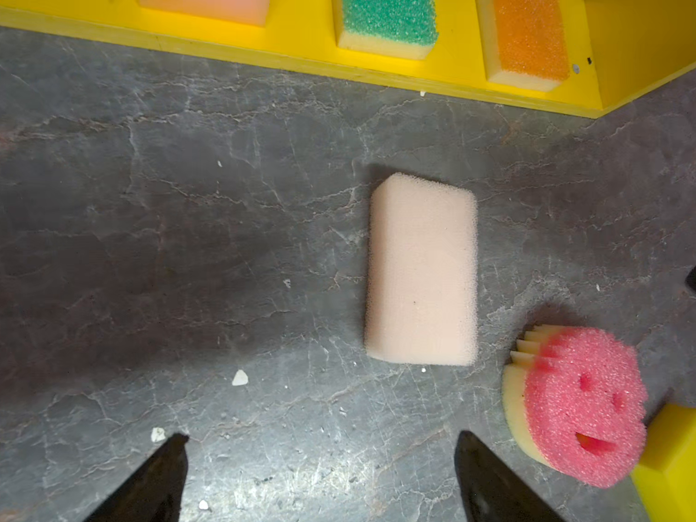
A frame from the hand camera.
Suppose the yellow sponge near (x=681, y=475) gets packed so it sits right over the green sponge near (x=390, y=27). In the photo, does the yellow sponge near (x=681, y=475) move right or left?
left
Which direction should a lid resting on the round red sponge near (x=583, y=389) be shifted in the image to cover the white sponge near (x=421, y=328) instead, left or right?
left
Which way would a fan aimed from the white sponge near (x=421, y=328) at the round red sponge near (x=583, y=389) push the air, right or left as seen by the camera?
right
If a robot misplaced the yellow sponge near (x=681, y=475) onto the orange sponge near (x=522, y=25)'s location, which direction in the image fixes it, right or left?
right
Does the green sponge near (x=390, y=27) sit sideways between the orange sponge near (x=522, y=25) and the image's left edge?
yes
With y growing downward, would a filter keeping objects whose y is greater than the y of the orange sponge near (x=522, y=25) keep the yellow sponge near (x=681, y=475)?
yes
